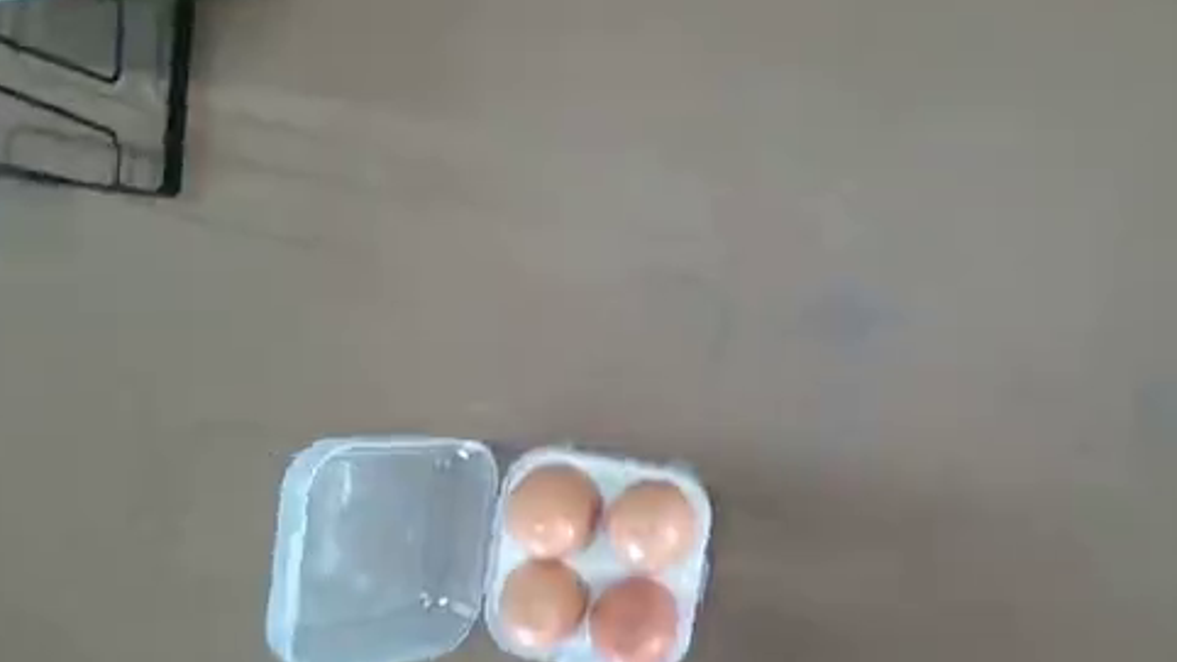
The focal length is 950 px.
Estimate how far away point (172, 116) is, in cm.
47.4
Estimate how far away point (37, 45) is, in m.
0.475
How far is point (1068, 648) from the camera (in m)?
0.475
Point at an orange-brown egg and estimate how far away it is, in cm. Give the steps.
Location: (650, 521)
Opposite edges: (622, 494), (684, 556)
Size in the image = √((684 − 622)² + (556 − 494)²) = 88 px
Physical size ≈ 4.1 cm
Distance from the camera = focal length × physical size / size in the image = 950 × 4.1 / 88 = 44.3 cm
